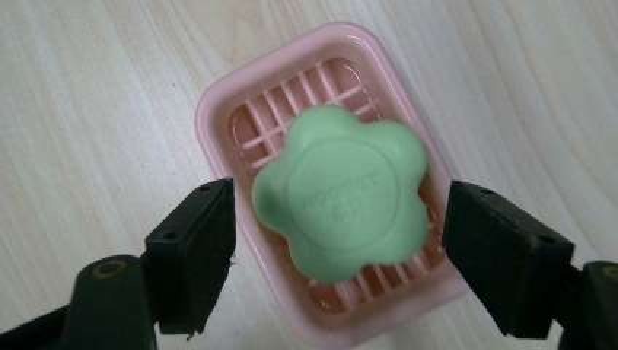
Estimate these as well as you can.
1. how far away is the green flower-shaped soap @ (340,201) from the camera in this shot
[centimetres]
10.6 centimetres
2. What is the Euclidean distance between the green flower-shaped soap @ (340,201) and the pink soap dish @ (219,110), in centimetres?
6.3 centimetres
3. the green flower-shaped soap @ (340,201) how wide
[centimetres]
5.8 centimetres
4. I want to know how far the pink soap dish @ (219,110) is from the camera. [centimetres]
12.9 centimetres
